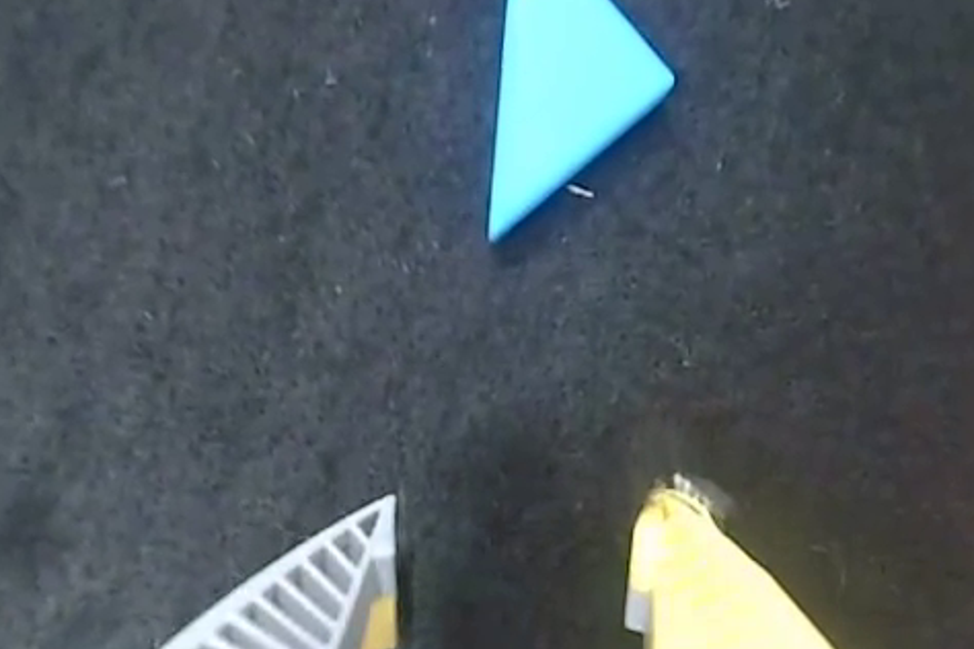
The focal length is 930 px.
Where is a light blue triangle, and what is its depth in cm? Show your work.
Position in the image: (570, 77)
Endpoints: (500, 72), (672, 87)
Size in the image = √((672 − 500)² + (87 − 72)²) = 173 px
True size ≈ 2.5 cm
Depth = focal length × true size / size in the image = 930 × 2.5 / 173 = 13.4 cm
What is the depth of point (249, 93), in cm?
14.5
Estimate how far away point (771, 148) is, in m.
0.142
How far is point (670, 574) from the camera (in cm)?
11.3
